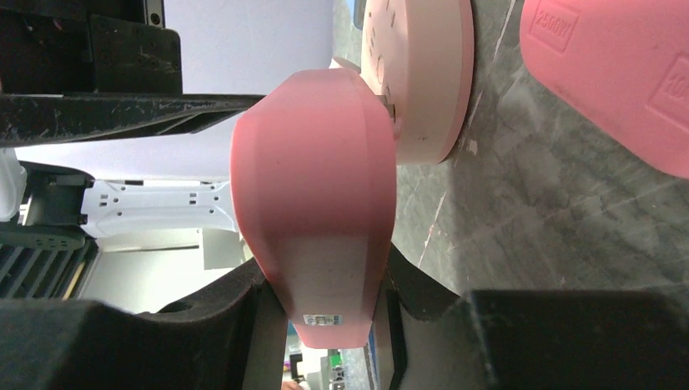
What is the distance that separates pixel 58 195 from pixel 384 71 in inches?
17.90

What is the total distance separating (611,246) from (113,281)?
3.999 meters

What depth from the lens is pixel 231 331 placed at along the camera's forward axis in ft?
0.212

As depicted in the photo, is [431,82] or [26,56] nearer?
[431,82]

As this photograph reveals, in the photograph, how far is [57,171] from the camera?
44.7 centimetres

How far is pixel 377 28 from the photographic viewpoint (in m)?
0.186

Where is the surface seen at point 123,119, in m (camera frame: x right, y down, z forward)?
(-0.104, -0.036, 0.170)

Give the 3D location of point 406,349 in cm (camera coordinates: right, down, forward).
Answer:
(1.1, 2.7, 6.4)

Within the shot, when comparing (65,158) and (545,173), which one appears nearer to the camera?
(545,173)

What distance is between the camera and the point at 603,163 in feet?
0.289

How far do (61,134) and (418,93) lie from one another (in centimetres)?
15.8

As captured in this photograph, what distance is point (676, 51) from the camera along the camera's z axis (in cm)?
5.4

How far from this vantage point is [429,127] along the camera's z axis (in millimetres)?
157

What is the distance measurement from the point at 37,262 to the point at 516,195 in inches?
154.63

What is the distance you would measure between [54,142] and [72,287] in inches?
154.19

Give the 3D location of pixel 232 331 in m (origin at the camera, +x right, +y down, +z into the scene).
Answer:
(-0.020, 0.024, 0.065)

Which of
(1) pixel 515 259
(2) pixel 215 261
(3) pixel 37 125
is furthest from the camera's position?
(2) pixel 215 261

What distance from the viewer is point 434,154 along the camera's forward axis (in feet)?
0.572

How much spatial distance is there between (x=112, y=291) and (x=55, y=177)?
3.447 metres

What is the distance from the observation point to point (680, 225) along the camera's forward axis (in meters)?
0.071

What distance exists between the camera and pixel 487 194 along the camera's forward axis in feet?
0.475

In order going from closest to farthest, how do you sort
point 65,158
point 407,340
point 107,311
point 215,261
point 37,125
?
point 107,311 → point 407,340 → point 37,125 → point 65,158 → point 215,261

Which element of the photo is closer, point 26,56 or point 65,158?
point 26,56
